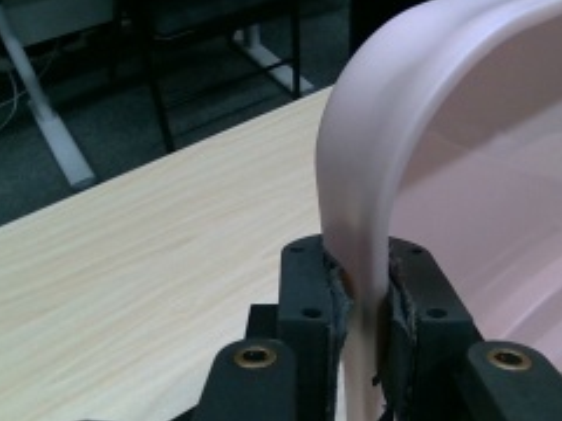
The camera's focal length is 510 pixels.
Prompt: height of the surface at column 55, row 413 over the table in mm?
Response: 0

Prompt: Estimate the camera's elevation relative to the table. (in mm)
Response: 315

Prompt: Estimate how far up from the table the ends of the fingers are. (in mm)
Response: 224

